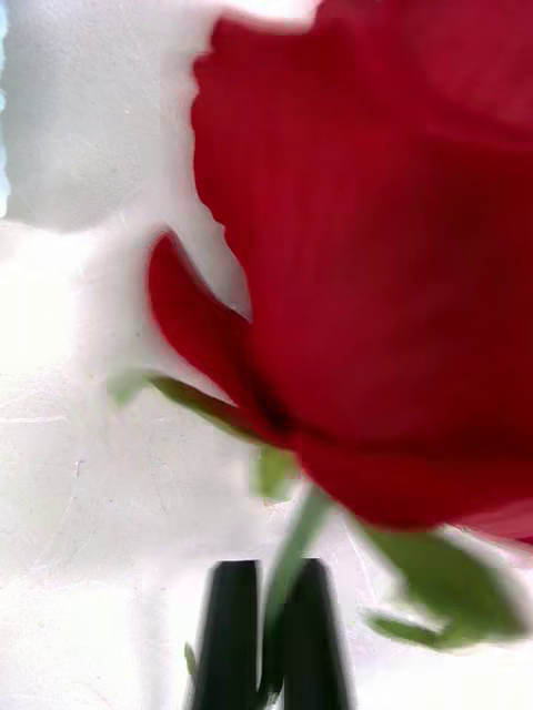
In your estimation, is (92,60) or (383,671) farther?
(383,671)

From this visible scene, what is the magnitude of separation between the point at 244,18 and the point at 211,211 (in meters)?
0.035

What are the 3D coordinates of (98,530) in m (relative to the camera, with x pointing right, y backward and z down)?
(-0.043, -0.115, 0.046)

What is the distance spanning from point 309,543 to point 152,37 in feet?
0.390

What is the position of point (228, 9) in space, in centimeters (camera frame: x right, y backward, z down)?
(-0.6, -8.0, -6.4)

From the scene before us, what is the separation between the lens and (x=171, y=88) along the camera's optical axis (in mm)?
83

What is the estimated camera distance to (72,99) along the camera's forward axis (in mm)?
84

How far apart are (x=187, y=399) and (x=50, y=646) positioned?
0.092 metres

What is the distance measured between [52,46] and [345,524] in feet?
0.406

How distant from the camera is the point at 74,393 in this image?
0.103 m

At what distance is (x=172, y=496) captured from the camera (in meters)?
0.112

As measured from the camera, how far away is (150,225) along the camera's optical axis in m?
0.091

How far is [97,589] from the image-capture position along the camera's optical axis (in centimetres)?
12.1

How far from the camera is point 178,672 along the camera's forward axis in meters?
0.131

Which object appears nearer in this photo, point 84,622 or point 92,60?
point 92,60

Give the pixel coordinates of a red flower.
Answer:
[378,277]

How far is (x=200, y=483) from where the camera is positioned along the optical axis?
0.110 m
